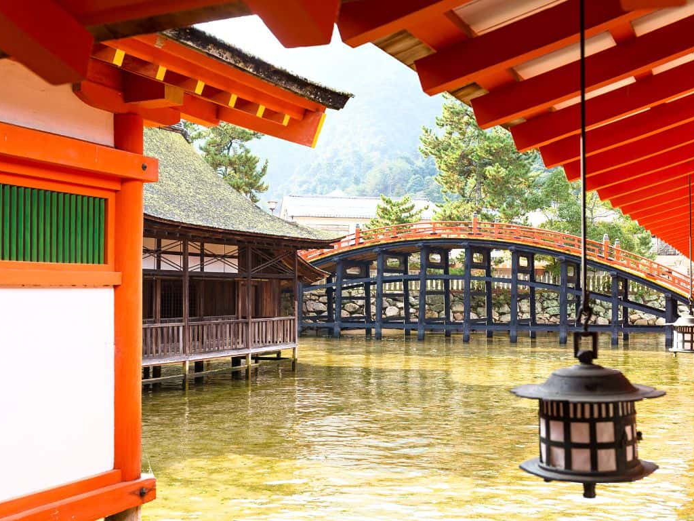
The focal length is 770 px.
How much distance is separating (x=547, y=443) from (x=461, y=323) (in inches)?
1038

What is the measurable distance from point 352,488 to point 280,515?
46.7 inches

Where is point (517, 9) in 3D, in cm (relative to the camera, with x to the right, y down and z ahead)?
(70, -103, 318)

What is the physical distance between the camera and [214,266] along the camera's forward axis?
1804 centimetres

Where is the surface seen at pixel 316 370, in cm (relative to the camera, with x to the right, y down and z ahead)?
(-79, 279, 1971)

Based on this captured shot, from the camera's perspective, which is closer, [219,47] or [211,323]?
[219,47]

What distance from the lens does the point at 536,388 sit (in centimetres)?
301

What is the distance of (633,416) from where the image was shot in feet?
10.0

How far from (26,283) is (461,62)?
296 centimetres

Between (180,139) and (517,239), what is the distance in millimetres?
13286

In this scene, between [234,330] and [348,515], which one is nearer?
[348,515]

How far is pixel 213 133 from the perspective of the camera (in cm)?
3971

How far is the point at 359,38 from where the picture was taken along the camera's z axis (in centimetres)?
278

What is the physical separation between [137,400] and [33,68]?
12.4ft

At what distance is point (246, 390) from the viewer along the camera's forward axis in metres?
16.1

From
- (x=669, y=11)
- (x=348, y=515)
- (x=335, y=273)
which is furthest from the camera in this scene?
(x=335, y=273)

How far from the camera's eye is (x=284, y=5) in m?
1.84

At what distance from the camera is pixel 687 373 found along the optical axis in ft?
61.4

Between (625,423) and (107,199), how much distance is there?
3.80 m

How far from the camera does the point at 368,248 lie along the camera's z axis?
3018 cm

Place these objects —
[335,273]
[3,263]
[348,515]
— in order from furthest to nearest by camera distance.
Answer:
[335,273], [348,515], [3,263]

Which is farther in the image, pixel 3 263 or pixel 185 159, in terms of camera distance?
pixel 185 159

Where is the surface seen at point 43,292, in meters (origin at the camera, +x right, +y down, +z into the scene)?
(-1.91, 0.20, 4.87)
